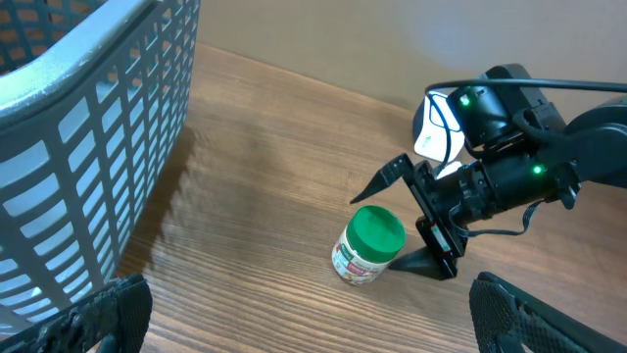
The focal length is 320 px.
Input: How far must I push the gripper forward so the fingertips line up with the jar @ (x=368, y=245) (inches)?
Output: 8 inches
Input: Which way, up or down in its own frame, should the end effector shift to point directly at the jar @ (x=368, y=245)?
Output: down
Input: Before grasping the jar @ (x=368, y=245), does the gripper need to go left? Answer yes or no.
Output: no
